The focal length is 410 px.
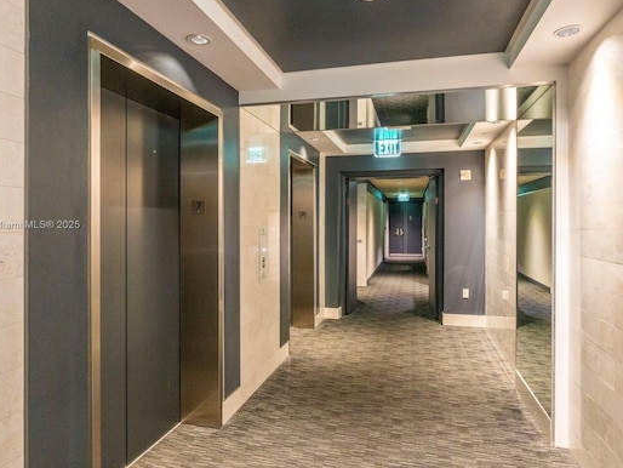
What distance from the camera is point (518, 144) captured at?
379 cm

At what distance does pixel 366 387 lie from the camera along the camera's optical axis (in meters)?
3.89

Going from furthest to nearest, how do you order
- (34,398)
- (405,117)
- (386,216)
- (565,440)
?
(386,216)
(405,117)
(565,440)
(34,398)

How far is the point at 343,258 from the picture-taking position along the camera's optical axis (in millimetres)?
6657

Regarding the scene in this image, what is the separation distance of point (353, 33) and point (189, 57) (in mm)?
1084

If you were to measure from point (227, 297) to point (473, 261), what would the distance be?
14.0 feet

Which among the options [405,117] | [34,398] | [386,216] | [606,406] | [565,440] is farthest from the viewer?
[386,216]

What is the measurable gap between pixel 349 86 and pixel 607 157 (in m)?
1.77

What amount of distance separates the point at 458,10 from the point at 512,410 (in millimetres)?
3049

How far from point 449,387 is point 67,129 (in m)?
3.70

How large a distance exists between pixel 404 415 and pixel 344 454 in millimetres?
767

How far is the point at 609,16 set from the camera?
2.09 metres

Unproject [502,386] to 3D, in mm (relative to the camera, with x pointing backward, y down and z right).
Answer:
(-3926, 1440, 1810)

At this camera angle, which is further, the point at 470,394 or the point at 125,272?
the point at 470,394

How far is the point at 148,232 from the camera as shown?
2840mm

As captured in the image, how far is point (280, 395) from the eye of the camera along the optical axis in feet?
12.2

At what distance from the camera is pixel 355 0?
2.23m

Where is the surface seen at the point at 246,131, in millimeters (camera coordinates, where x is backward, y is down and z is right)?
(-3607, -903, -570)

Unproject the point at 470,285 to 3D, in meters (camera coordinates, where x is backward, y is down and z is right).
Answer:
(-6.21, 0.77, 2.40)

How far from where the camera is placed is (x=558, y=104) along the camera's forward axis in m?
2.76

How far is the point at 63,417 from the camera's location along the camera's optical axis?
175cm

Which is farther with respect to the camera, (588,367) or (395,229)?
(395,229)

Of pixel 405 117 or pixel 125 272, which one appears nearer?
pixel 125 272
